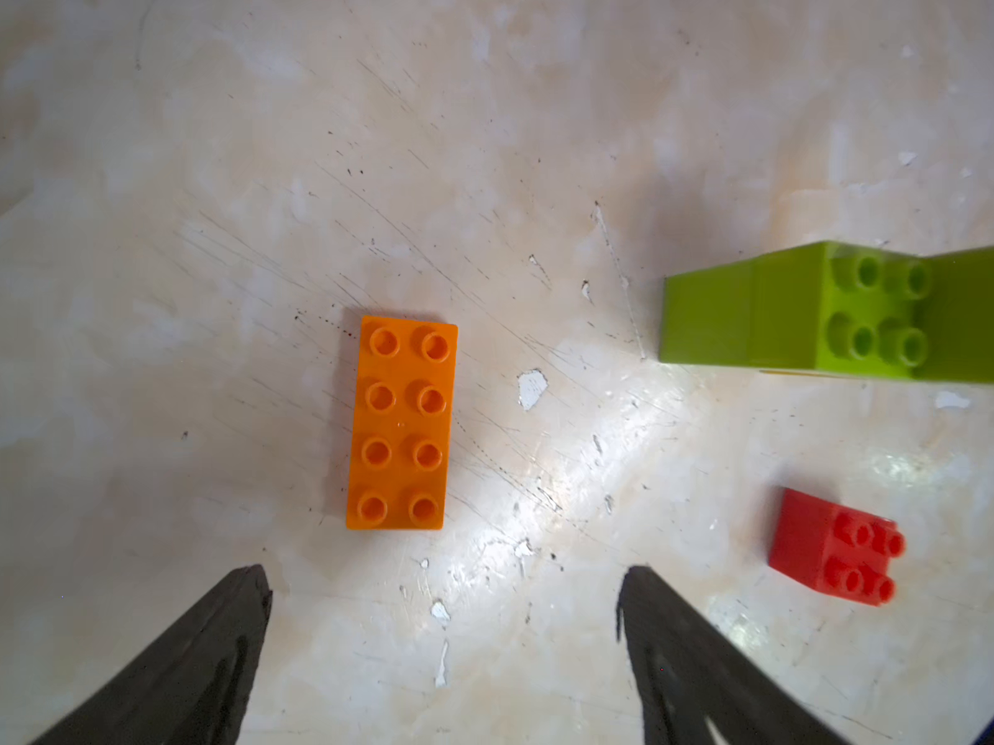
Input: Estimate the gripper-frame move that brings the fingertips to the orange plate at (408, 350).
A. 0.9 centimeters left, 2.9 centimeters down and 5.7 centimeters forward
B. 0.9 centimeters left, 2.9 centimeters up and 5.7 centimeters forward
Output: B
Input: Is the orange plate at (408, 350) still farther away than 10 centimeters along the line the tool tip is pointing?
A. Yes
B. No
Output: B
